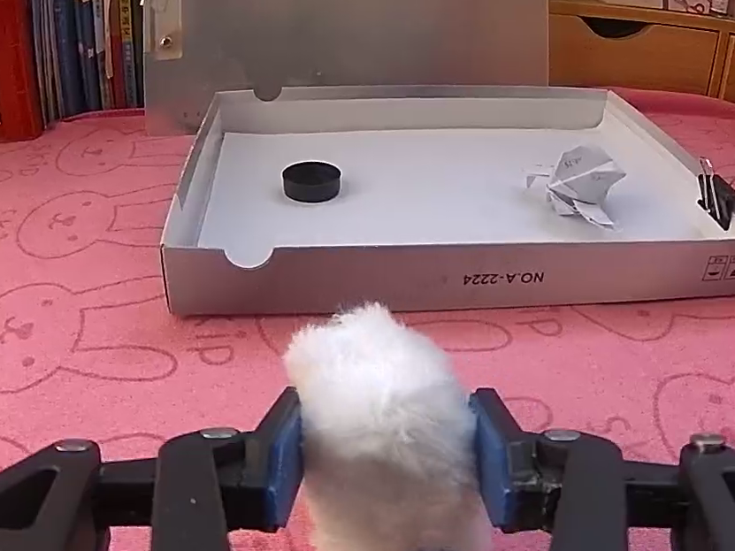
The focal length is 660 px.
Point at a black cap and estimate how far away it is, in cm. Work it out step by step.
Position in the image: (312, 180)
Edge pixels: (282, 182), (340, 182)
Apparent size = 340 - 282 = 58 px
Real size ≈ 3.3 cm
Distance = focal length * real size / apparent size = 660 * 3.3 / 58 = 37.6 cm
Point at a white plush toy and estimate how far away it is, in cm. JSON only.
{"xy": [378, 402], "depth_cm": 12.5}
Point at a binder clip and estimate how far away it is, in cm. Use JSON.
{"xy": [717, 195], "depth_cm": 34.3}
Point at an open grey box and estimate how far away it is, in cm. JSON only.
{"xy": [462, 273], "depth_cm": 28.4}
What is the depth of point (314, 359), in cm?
13.5
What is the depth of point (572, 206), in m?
0.359
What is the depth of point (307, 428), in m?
0.126
